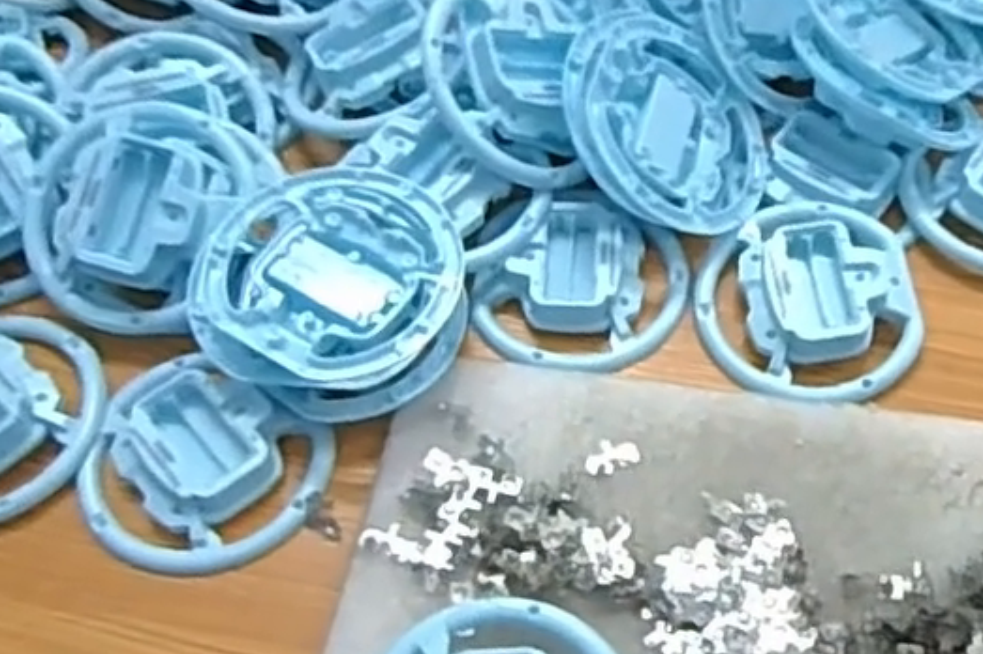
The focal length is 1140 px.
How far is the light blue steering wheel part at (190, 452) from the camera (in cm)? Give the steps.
Edges: (105, 407), (309, 521)
Physical size ≈ 9.7 cm
Apparent size = √((309 - 105)² + (521 - 407)²) = 234 px
Distance from the camera = focal length × physical size / apparent size = 1140 × 9.7 / 234 = 47.3 cm
